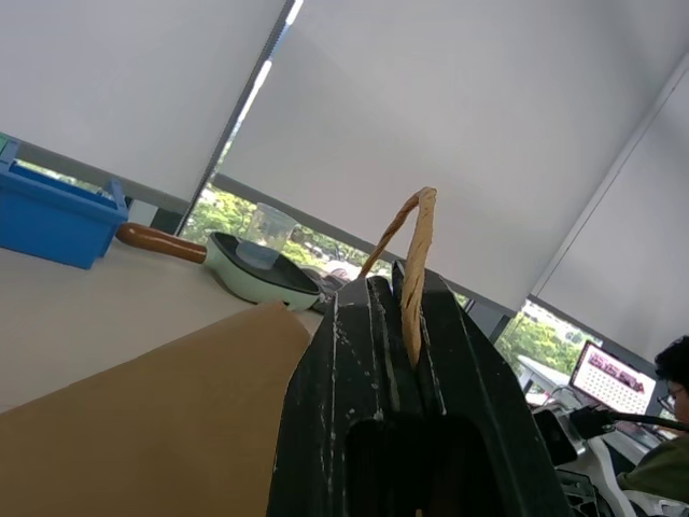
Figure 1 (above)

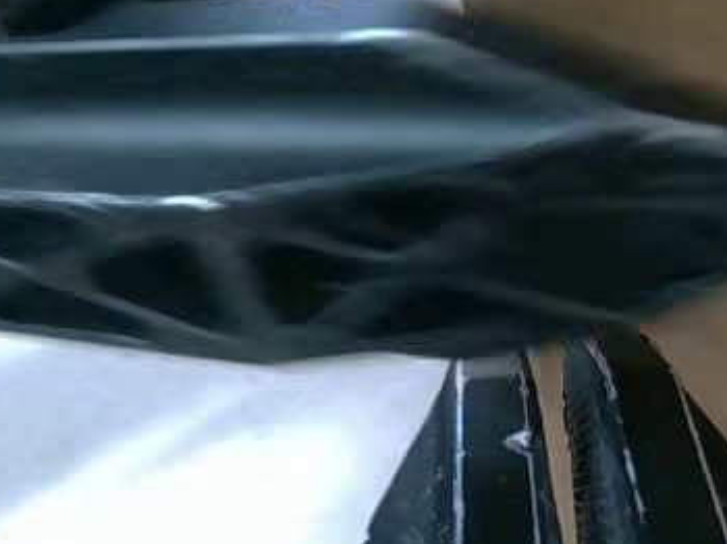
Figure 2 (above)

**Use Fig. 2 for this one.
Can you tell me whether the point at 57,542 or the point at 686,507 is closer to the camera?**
The point at 686,507

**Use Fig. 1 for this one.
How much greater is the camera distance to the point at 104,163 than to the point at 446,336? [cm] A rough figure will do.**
Around 64 centimetres

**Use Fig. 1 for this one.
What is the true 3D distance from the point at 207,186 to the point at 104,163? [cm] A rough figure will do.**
Around 20 centimetres

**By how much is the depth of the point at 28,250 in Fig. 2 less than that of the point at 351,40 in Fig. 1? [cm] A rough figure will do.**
83 centimetres

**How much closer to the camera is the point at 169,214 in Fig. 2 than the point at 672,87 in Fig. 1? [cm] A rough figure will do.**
140 centimetres

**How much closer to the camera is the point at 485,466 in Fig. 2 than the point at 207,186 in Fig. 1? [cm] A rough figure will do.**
80 centimetres

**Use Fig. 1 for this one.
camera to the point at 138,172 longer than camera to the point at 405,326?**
Yes

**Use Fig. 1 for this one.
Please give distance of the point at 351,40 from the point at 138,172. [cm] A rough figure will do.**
Around 51 centimetres

